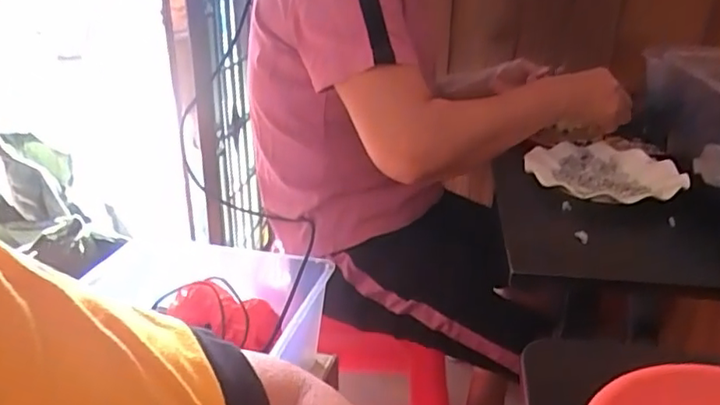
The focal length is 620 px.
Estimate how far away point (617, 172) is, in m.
0.779
